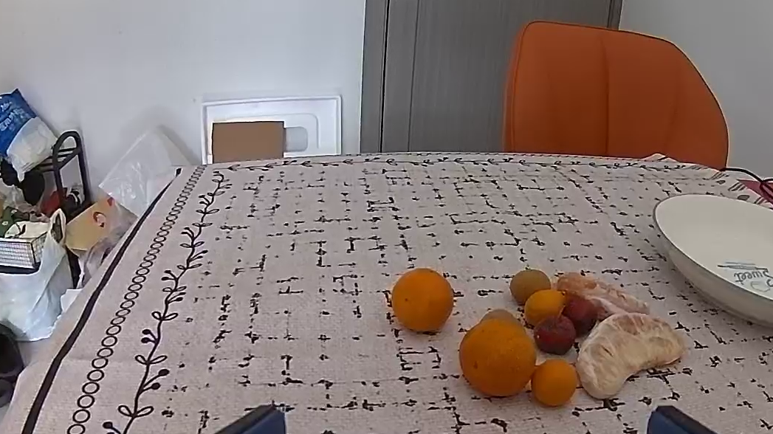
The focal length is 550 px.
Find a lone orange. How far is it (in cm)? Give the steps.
Location: (422, 300)
Edges: (411, 331), (433, 270)
Span in pixels = √((433 - 411)² + (331 - 270)²) = 65 px
Actual span ≈ 3.9 cm
Distance = focal length × actual span / span in pixels = 550 × 3.9 / 65 = 33.0 cm
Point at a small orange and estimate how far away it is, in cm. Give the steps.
Location: (554, 381)
Edges: (542, 405), (565, 360)
Span in pixels = √((565 - 542)² + (405 - 360)²) = 51 px
Actual span ≈ 2.7 cm
Distance = focal length × actual span / span in pixels = 550 × 2.7 / 51 = 29.1 cm
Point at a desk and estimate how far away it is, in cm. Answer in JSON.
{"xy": [298, 246], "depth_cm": 41.2}
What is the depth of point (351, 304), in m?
0.350
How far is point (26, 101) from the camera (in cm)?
135.5
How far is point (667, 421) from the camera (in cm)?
12.3
